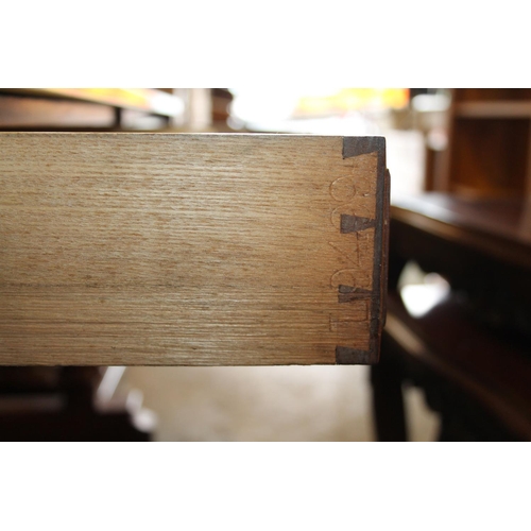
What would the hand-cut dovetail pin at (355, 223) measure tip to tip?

15 millimetres

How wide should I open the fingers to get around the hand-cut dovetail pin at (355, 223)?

7 millimetres

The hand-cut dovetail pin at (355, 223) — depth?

406 millimetres

